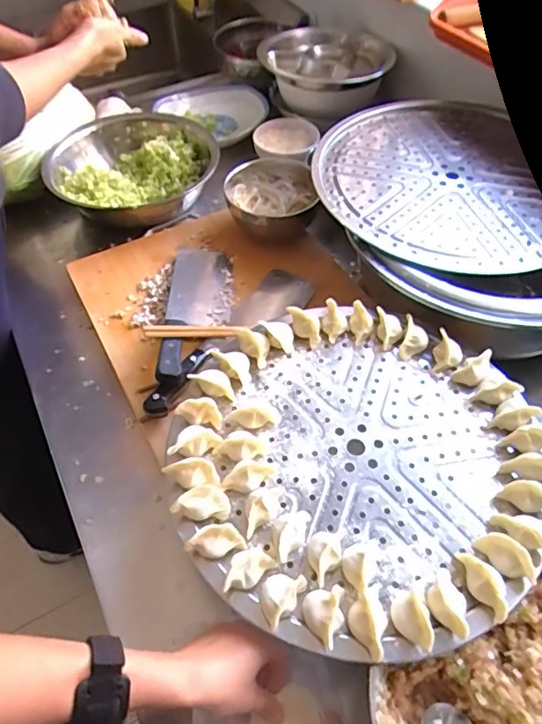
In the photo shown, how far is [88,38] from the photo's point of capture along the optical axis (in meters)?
0.668

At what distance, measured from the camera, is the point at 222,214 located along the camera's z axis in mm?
891

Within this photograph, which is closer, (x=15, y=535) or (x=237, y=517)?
(x=237, y=517)

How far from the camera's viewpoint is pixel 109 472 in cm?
61.2

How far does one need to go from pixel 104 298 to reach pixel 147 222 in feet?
0.578

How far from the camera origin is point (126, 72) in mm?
1709

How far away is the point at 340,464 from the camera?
512mm

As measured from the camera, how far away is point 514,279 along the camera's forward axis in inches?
24.16

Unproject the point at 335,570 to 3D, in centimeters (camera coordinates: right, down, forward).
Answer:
(5.5, 17.9, 45.1)

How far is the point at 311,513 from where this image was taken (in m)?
0.483

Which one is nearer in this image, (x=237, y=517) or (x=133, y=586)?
(x=237, y=517)

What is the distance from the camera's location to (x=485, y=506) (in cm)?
48.7

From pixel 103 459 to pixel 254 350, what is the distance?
0.223m

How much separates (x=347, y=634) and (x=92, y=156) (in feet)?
2.925

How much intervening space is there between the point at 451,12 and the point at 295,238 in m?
0.429

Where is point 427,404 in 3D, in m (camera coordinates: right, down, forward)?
(0.165, 0.045, 0.554)

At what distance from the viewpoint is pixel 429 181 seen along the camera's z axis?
0.733 metres

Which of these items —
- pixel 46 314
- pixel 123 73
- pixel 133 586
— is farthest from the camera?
pixel 123 73

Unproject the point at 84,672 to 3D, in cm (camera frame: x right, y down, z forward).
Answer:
(-12.6, 20.9, 35.5)

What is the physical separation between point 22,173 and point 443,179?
0.687 m

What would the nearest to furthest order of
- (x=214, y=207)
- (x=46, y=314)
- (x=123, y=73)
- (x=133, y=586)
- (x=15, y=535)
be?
(x=133, y=586) < (x=46, y=314) < (x=214, y=207) < (x=15, y=535) < (x=123, y=73)

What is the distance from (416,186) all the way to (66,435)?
0.566 metres

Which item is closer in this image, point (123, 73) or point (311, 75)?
point (311, 75)
